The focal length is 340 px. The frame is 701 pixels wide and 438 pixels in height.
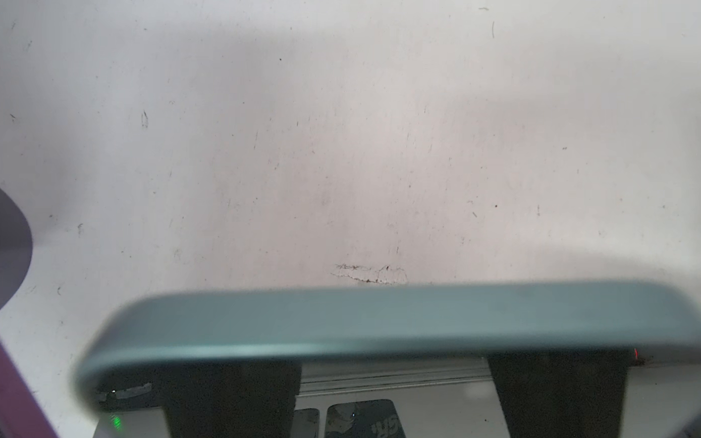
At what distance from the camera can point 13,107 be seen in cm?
23.8

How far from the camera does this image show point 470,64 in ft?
0.71

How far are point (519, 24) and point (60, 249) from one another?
296 millimetres

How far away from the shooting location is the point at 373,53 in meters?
0.23

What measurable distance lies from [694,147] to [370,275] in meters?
0.20

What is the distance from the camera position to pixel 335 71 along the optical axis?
22.4 centimetres

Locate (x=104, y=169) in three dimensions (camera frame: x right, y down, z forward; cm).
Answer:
(-13.9, -2.3, 22.1)

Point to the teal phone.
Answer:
(397, 325)

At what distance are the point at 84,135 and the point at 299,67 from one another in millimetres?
131

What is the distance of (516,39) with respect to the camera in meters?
0.22

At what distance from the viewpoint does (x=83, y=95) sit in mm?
236

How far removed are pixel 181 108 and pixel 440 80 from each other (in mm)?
156

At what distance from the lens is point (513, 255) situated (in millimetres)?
179

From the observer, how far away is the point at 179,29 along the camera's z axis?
24.3cm

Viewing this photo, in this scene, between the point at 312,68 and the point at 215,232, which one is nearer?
the point at 215,232

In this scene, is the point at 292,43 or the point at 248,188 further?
the point at 292,43

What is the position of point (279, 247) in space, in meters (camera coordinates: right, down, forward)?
(-0.038, 0.017, 0.195)

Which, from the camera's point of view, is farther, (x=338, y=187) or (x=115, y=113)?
(x=115, y=113)
